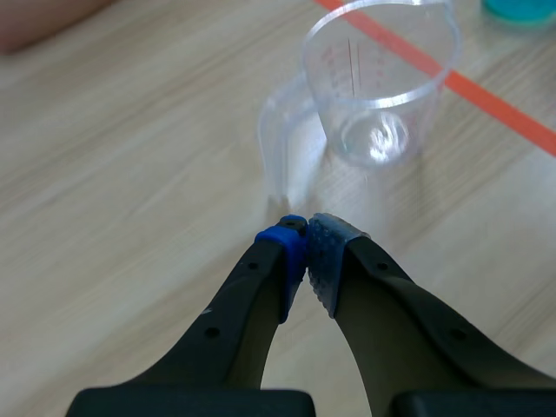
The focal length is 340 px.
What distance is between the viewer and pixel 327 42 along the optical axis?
339 mm

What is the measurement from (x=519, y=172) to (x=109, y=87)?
15.11 inches

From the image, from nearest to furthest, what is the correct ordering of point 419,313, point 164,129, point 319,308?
point 419,313 < point 319,308 < point 164,129

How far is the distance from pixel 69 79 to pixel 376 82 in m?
0.32

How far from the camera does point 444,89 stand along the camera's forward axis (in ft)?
0.97

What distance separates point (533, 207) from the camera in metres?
0.24

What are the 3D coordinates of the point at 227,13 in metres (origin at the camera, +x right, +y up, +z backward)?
(-0.060, 0.224, -0.377)

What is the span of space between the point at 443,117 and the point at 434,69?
2.15 inches

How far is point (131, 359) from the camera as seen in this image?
0.759ft

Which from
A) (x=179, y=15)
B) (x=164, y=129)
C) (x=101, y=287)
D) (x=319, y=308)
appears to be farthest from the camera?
(x=179, y=15)

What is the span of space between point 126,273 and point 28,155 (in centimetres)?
17.2

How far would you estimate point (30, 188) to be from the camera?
1.003 feet

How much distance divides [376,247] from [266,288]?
1.34 inches

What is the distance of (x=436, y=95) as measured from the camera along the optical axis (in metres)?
0.29

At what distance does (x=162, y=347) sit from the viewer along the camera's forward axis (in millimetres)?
232

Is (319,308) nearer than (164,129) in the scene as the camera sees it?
Yes

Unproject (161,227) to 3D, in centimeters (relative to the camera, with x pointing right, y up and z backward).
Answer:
(-9.6, -1.0, -27.3)

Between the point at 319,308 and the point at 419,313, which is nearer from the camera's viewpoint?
the point at 419,313

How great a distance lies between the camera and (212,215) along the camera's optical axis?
0.893ft

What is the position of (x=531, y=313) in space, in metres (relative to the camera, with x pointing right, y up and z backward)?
(0.159, -0.062, -0.214)

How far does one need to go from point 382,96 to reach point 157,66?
0.23 metres

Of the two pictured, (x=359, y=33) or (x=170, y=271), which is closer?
(x=170, y=271)

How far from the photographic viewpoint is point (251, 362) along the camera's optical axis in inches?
2.91
